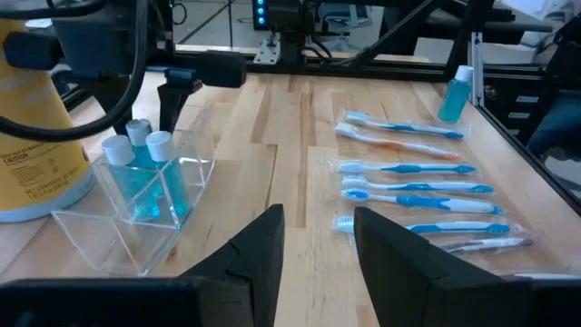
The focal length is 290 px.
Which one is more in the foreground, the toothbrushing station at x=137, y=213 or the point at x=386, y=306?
the point at x=386, y=306

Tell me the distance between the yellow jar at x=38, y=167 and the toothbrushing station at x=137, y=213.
0.103 m

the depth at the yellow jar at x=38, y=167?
0.288 m

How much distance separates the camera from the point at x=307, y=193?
0.364 m

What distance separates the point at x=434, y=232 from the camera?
0.315 m

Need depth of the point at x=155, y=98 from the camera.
0.551 m

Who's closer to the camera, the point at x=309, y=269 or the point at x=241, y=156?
the point at x=309, y=269

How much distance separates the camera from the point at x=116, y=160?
0.275 m

